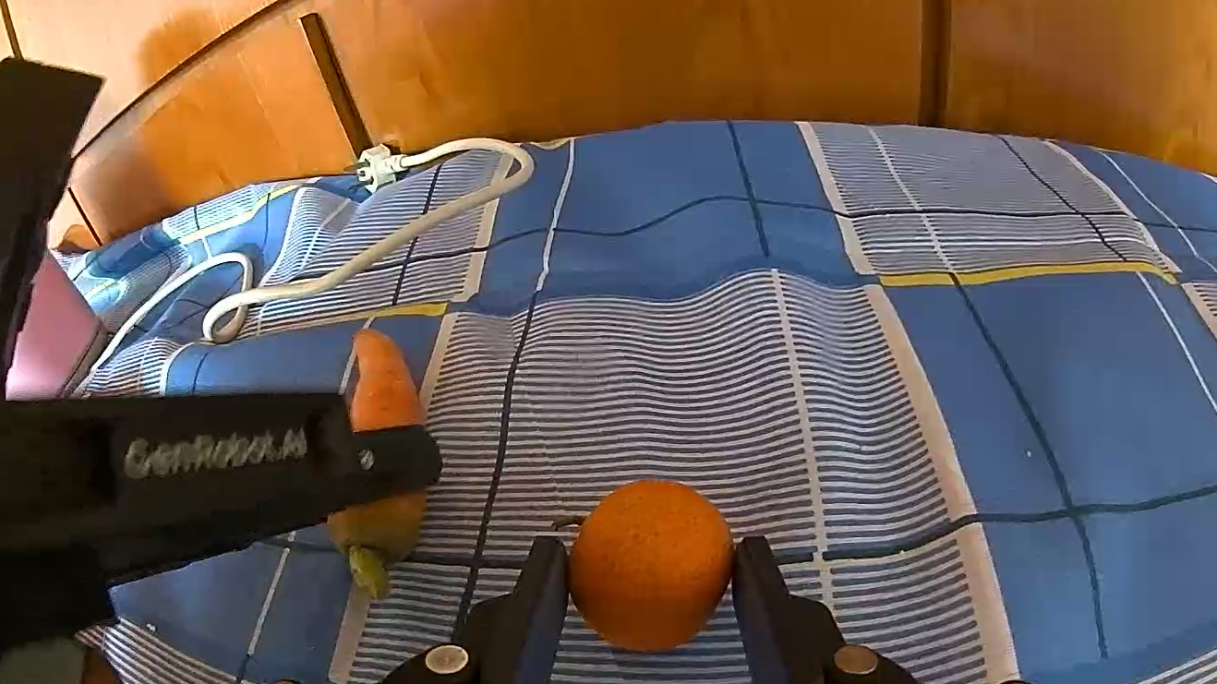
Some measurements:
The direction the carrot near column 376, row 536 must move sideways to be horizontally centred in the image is right.
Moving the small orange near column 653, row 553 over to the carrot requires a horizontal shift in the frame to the left.
